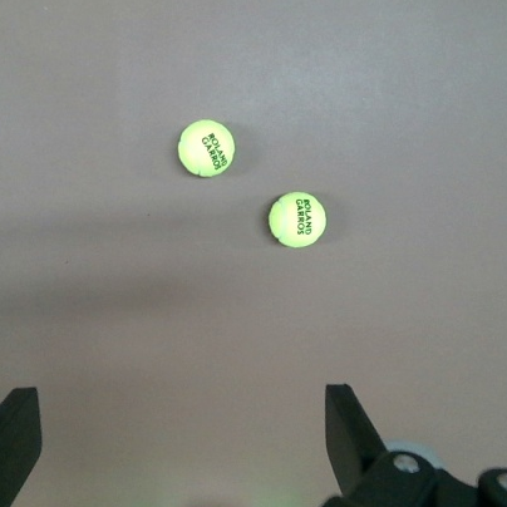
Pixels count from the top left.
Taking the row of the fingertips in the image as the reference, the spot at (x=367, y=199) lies above it.
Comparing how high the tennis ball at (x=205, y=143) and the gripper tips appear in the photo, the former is higher.
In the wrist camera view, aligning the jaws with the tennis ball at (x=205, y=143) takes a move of 0.1 inches to the right and 3.9 inches up.
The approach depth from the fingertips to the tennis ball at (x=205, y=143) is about 16.5 inches.
